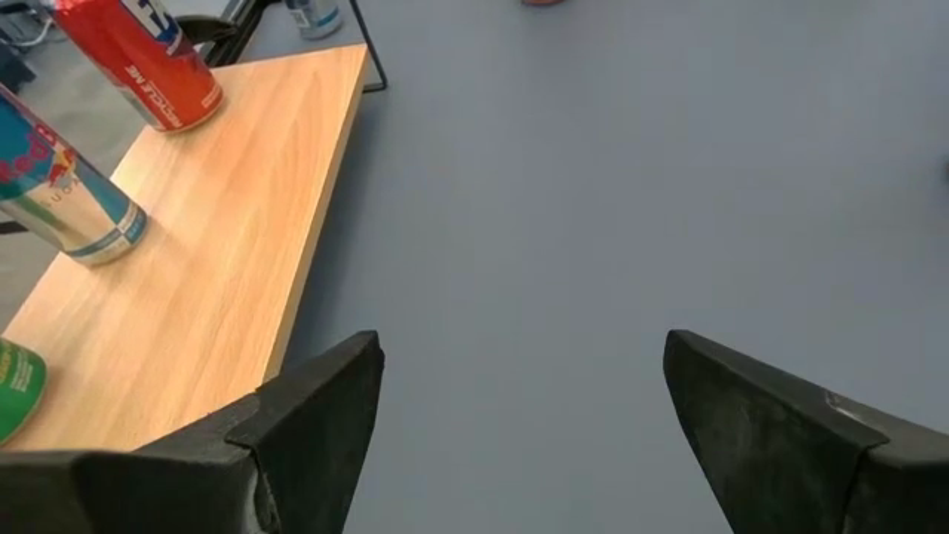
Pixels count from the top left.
L/R offset to the green can seen at (21, 364):
left by 25.4 centimeters
gripper lateral delta to the blue-and-silver Red Bull can seen at (61, 199):
left by 26.1 centimeters
up-down alignment to the green can seen at (21, 364), tool frame:
down by 7.7 centimeters
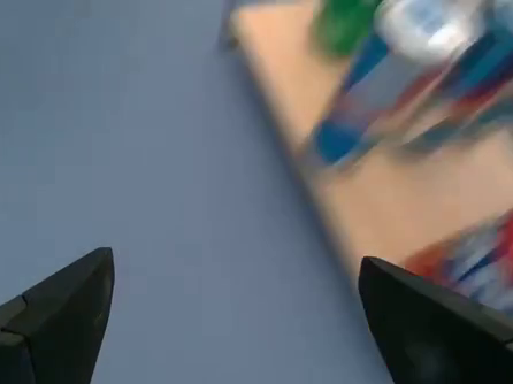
L/R offset to the can seen at (426, 32):
right by 10.9 centimeters
up-down alignment to the can seen at (426, 32), tool frame:
up by 7.5 centimeters
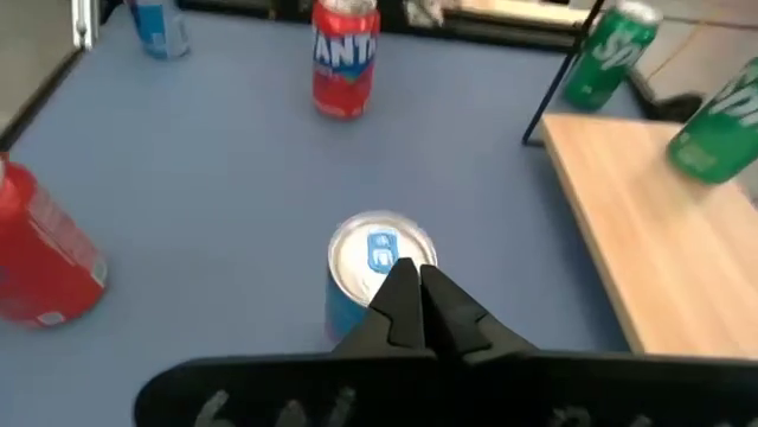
L/R offset to the blue-and-silver Red Bull can seen at (377, 237):
left by 1.5 centimeters
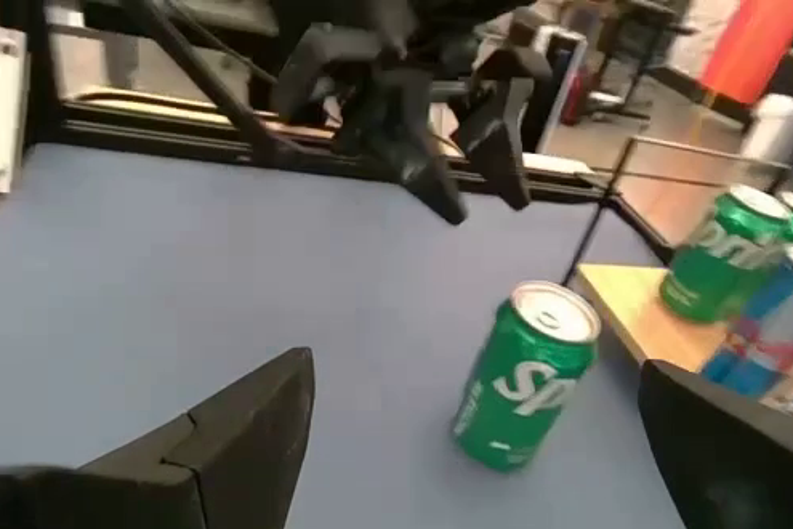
L/R offset to the green Sprite can seen at (537, 355):
right by 4.3 centimeters
